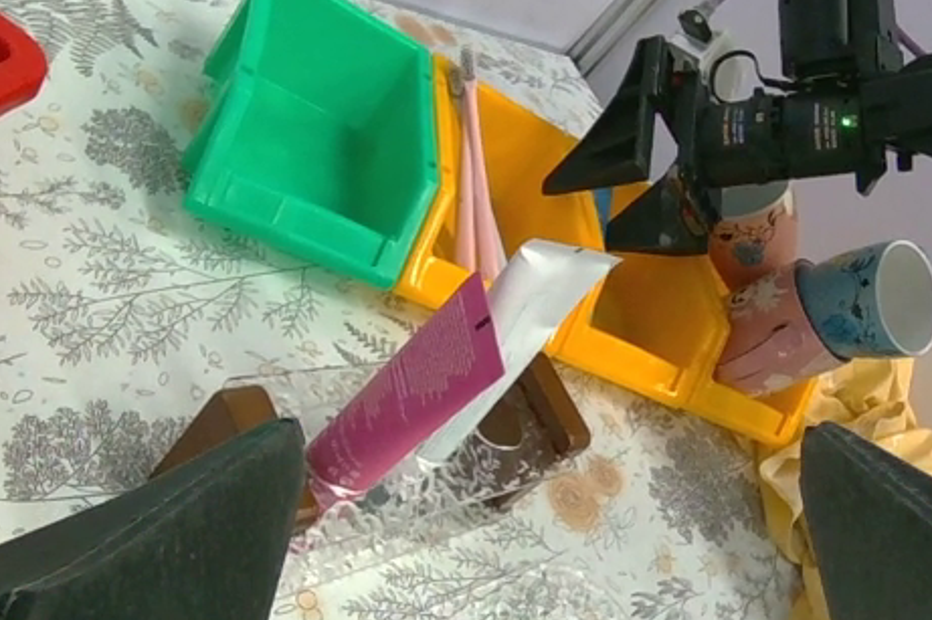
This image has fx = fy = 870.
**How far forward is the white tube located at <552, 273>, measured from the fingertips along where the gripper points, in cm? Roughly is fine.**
15

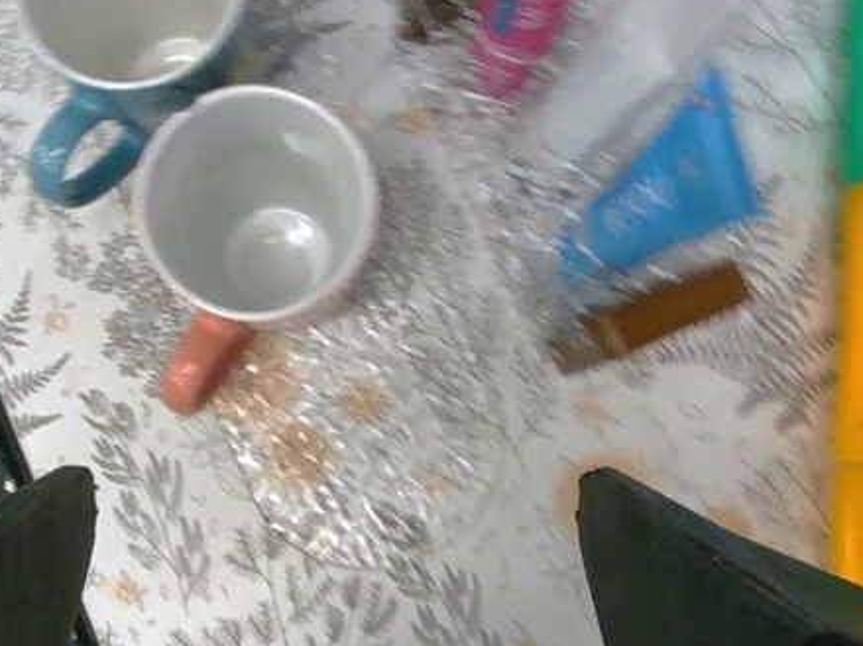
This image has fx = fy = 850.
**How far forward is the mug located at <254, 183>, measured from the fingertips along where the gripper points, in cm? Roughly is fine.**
21

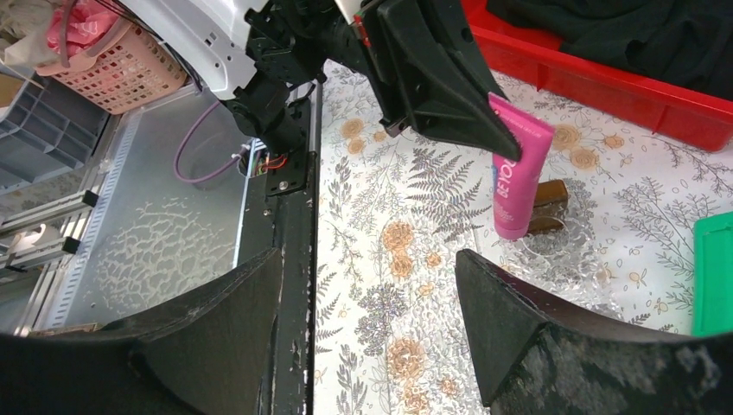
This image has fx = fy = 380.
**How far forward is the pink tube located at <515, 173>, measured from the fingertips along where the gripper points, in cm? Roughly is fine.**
10

